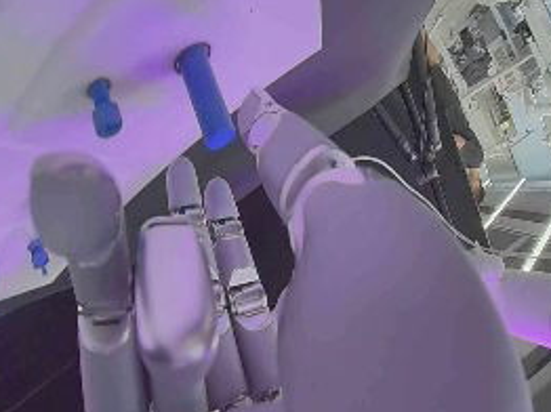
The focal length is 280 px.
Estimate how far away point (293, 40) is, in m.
0.195
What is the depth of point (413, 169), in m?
0.643
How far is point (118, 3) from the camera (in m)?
0.081
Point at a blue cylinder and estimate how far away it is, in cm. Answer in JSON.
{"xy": [194, 64], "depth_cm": 12.9}
